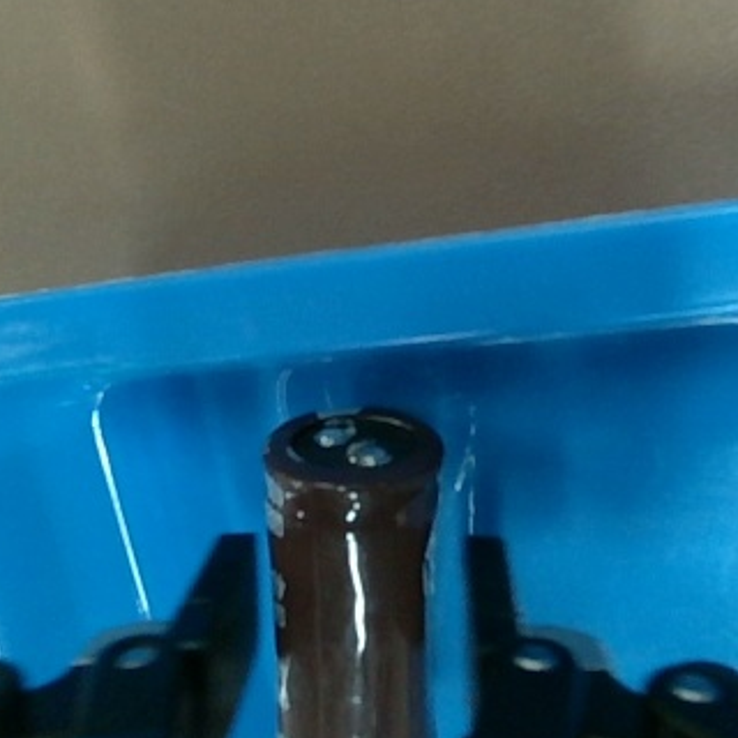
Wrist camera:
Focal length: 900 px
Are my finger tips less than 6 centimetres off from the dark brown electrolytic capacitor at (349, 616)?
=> yes
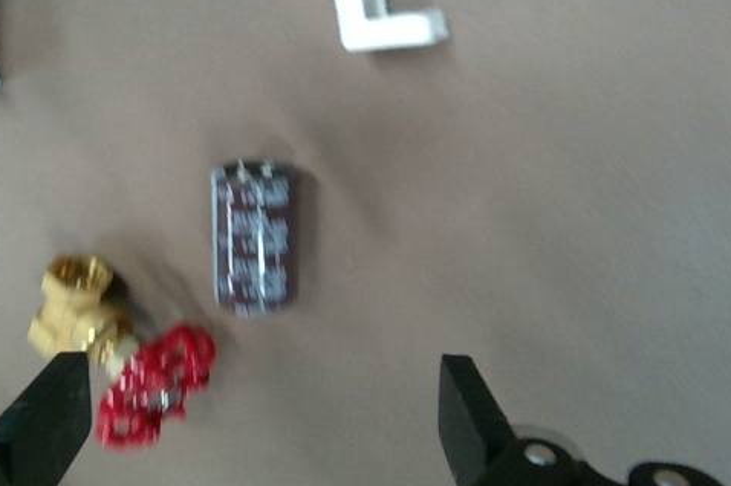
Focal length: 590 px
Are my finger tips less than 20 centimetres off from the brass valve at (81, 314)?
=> yes
